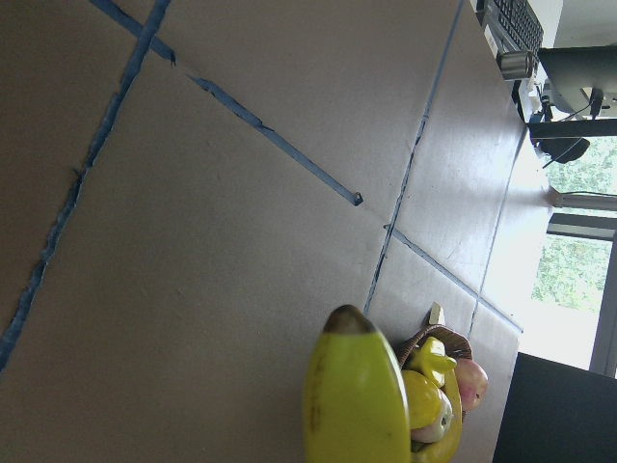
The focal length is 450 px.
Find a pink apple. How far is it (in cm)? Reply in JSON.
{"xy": [472, 378], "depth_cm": 72.2}
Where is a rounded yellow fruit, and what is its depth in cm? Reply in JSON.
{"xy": [422, 397], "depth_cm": 58.5}
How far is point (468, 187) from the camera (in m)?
0.799
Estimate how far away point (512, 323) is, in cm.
112.0
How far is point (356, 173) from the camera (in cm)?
53.4
